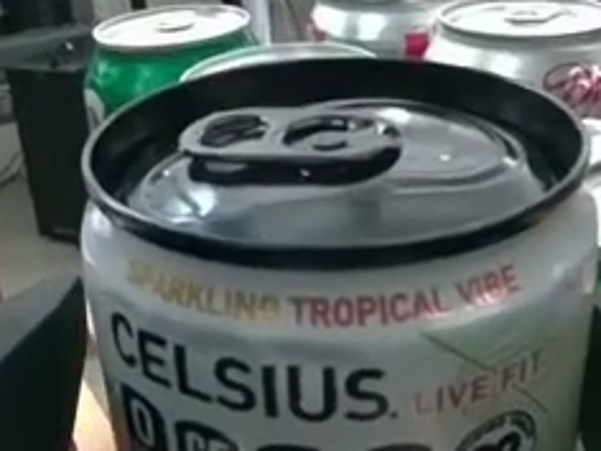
How much distance separates the camera from pixel (429, 11)?
(A) 0.555 m
(B) 0.294 m
B
Which sits in front relative to the camera, pixel (365, 110) or pixel (238, 307)?
(A) pixel (365, 110)
(B) pixel (238, 307)
B
Pixel (199, 39) and pixel (128, 131): which of them is farther from the lens?
(A) pixel (128, 131)
(B) pixel (199, 39)
B
